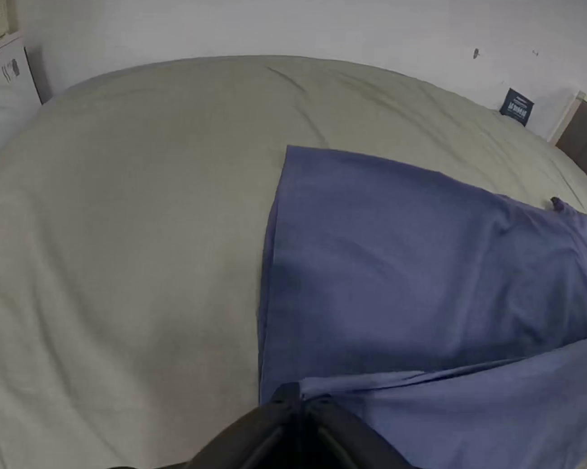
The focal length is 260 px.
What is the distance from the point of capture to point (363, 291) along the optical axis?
0.158 meters

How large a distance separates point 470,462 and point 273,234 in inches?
8.35

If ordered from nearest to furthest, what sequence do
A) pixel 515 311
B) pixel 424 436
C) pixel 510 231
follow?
pixel 424 436, pixel 515 311, pixel 510 231

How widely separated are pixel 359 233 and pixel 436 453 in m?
0.160

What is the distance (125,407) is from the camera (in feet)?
0.332

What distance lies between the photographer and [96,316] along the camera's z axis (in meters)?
0.133

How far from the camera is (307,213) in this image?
7.74 inches

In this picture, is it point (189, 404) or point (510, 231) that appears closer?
point (189, 404)

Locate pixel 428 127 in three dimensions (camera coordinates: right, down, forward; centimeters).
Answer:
(21.6, -18.5, 36.6)

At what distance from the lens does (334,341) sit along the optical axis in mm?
136

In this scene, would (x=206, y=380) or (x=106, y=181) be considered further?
(x=106, y=181)

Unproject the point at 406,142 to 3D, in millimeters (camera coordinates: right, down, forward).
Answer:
(147, -128, 310)

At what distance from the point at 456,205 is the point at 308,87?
329 millimetres

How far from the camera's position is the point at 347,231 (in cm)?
18.7

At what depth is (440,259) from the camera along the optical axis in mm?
180

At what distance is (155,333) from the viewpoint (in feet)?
0.435

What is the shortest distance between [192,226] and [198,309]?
0.069 metres

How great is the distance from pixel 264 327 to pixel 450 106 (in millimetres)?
663

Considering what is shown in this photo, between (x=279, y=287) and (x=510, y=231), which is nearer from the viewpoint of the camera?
(x=279, y=287)

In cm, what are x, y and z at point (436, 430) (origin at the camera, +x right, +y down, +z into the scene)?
(8.6, 11.2, 10.3)

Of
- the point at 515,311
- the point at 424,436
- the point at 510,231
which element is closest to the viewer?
the point at 424,436

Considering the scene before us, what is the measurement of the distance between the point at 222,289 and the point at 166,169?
0.151m

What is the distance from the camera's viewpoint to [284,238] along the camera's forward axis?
0.593 ft
